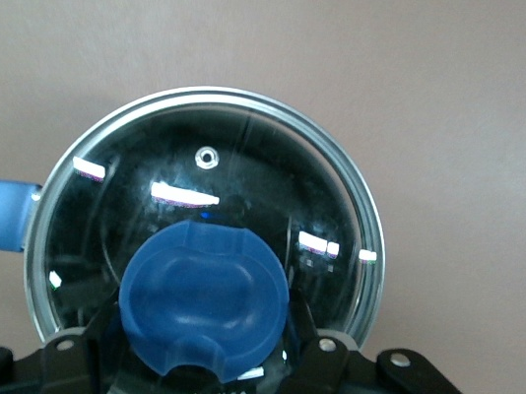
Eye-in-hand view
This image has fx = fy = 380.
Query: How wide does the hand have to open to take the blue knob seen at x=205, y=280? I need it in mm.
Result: 58 mm
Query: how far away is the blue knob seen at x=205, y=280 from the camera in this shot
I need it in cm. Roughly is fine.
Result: 13 cm
